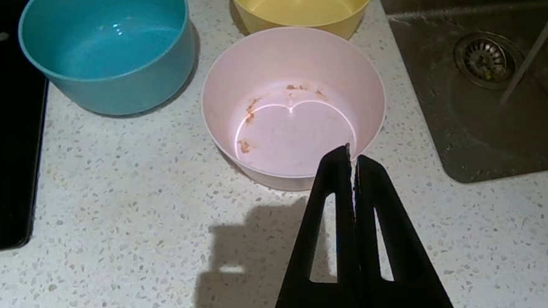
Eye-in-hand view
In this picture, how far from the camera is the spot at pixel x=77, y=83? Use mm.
273 mm

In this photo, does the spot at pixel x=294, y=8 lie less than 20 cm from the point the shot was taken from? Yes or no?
no

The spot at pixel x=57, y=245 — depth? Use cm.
27.9 cm

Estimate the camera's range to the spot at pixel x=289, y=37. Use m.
0.299 m

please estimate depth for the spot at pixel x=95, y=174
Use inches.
11.9 in

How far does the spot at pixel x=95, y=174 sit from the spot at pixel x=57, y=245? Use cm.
5.4 cm

